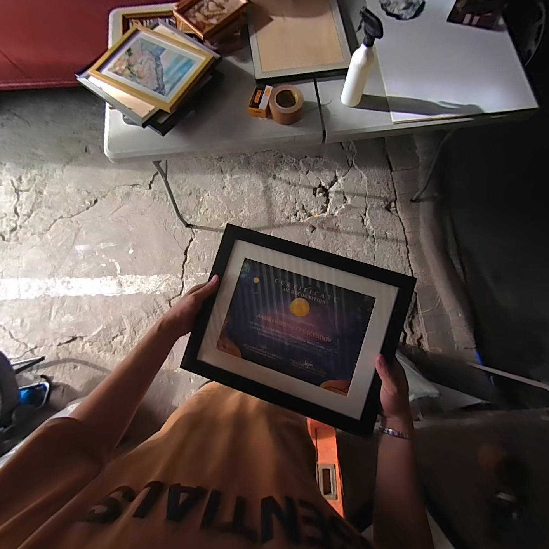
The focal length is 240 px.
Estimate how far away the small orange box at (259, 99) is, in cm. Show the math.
Edge pixels: (263, 85), (256, 117)
Actual size ≈ 11.2 cm
Size in the image = sqrt((263 - 256)^2 + (117 - 85)^2) = 33 px
Distance from the camera = focal length * actual size / size in the image = 240 * 11.2 / 33 = 81.5 cm
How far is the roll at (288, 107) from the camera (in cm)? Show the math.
Edge pixels: (286, 84), (286, 125)
Actual size ≈ 14.2 cm
Size in the image = 125 - 84 = 41 px
Distance from the camera = focal length * actual size / size in the image = 240 * 14.2 / 41 = 83.1 cm
